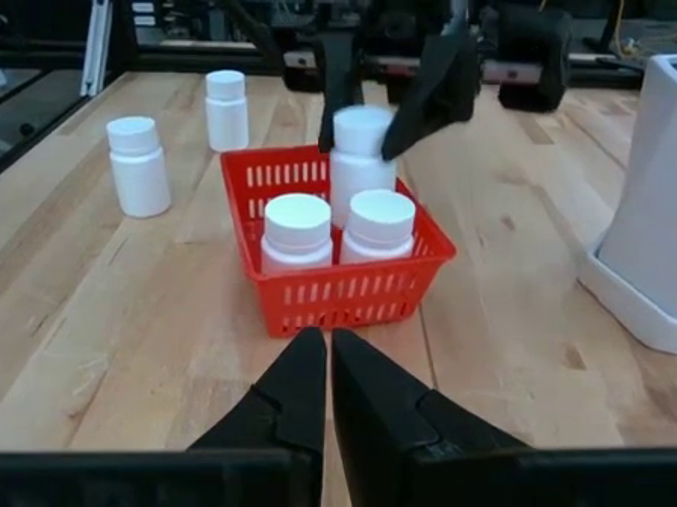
Operator: How wide is the cap, for grasping purposes? Measure in inches.
Robot: 1.2 inches
Operator: What is the Euclidean distance between the cap at pixel (x=362, y=139) and the basket at pixel (x=330, y=280)? Measure in inches.
Robot: 3.4 inches
